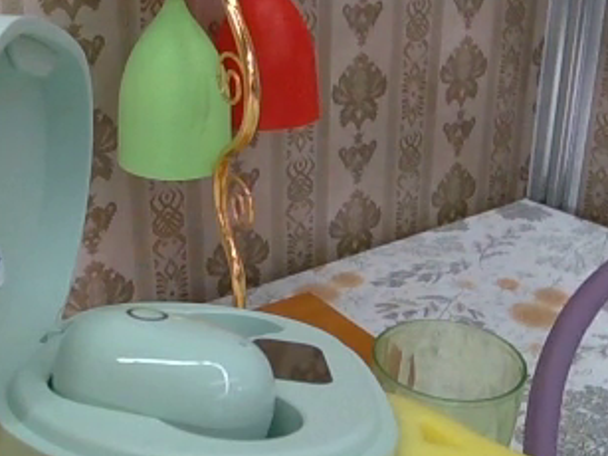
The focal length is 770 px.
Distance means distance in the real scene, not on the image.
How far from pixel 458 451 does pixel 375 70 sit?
687 millimetres

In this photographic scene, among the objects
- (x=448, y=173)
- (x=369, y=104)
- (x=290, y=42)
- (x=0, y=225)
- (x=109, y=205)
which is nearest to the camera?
(x=0, y=225)

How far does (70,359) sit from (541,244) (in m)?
0.784

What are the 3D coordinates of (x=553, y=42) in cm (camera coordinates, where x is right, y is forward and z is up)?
(27.1, 88.3, 20.5)

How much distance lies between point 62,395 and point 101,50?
0.529 m

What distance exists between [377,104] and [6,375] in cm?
70.4

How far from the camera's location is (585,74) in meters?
0.886

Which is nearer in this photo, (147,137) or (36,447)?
(36,447)

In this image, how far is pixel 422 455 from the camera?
0.265ft

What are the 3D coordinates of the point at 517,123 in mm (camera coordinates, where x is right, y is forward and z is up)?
(237, 904, 119)

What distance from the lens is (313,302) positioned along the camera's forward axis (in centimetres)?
65.5

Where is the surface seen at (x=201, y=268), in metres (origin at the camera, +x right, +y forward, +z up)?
(-0.094, 0.692, -0.036)

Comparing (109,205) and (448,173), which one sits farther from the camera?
(448,173)

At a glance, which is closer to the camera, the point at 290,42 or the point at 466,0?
the point at 290,42

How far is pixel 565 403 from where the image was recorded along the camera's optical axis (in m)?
0.577

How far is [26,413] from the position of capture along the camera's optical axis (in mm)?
70

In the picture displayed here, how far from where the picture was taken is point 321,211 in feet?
2.498

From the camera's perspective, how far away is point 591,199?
3.063 ft

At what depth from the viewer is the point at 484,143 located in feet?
2.882

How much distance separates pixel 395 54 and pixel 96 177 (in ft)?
1.062

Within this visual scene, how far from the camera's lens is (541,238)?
83.3cm

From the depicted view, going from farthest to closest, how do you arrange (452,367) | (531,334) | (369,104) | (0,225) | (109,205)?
(369,104) → (531,334) → (109,205) → (452,367) → (0,225)

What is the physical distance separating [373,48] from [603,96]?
301 mm
